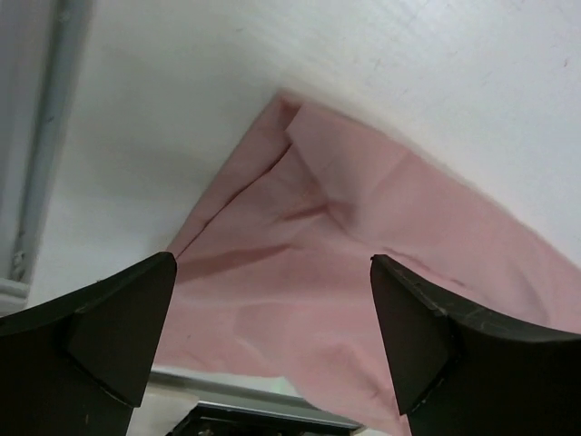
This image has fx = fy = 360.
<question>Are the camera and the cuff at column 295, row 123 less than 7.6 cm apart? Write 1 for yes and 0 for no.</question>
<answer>0</answer>
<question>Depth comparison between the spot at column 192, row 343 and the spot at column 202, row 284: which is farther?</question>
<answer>spot at column 192, row 343</answer>
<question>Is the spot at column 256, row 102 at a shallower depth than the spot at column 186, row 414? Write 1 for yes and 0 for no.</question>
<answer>1</answer>
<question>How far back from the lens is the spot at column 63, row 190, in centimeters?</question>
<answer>16.8</answer>
